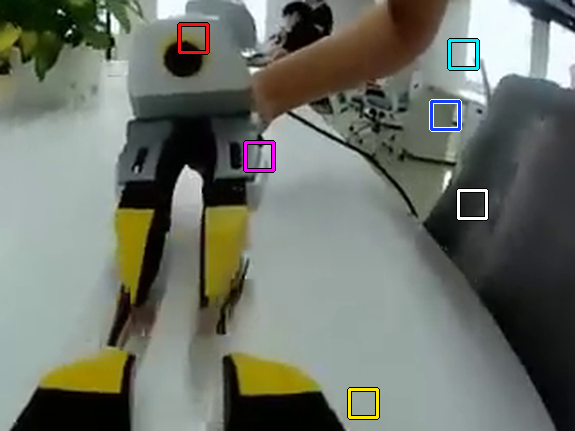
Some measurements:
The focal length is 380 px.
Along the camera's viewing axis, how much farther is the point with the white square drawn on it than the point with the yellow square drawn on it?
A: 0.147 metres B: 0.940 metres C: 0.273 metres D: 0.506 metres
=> A
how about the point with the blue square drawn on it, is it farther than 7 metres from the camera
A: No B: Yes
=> A
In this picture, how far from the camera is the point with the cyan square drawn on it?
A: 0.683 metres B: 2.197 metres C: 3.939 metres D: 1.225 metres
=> C
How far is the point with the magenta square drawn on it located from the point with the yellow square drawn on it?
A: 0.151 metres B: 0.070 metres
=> A
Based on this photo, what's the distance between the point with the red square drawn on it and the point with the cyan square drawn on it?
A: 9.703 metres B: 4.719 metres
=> B
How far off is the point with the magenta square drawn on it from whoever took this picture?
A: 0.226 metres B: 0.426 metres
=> A
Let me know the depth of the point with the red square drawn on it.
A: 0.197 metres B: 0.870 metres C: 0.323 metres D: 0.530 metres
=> A
